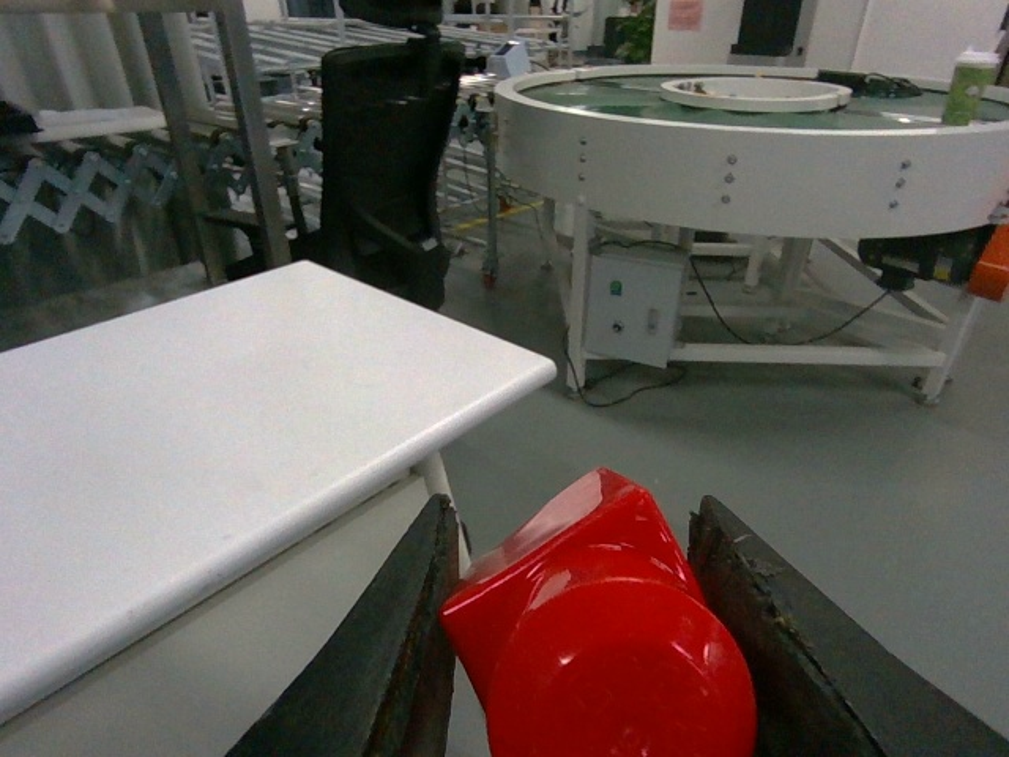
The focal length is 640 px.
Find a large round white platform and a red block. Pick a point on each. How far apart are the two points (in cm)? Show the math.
Large round white platform: at (743, 150), depth ≈ 144.3 cm
Red block: at (607, 633), depth ≈ 6.5 cm
Offset in the image plane ≈ 78.2 cm
Depth offset = 144.3 - 6.5 = 137.8 cm
Total distance = √(offset in the image plane² + depth offset²) = √(78.2² + 137.8²) = 158.4 cm
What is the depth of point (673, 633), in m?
0.066
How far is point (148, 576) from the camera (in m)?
0.432
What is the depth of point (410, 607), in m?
0.073
